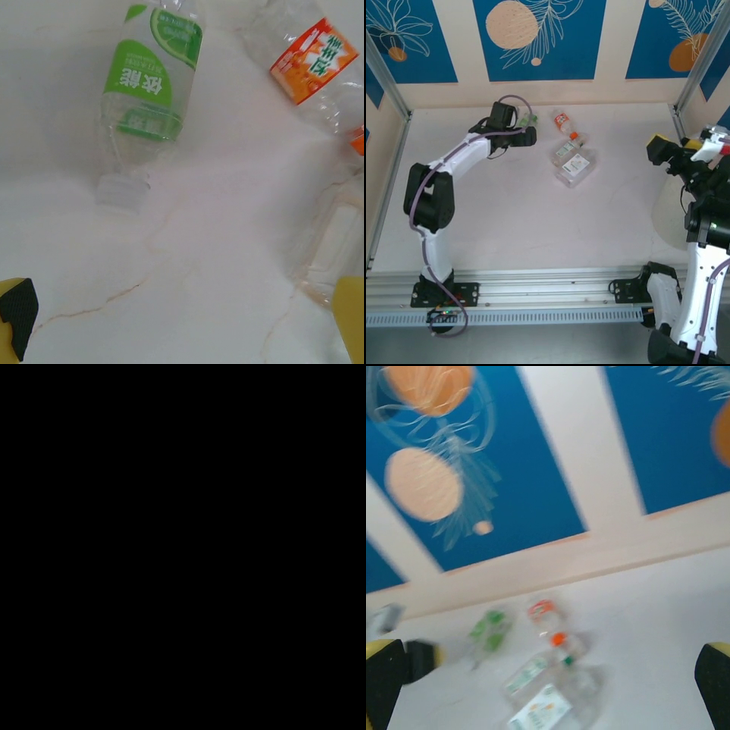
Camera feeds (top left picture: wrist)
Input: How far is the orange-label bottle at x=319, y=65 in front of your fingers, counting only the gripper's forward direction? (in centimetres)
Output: roughly 17.4 cm
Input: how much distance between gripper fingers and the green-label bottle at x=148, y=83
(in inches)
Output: roughly 5.3 in
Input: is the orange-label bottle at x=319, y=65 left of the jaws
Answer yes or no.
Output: no
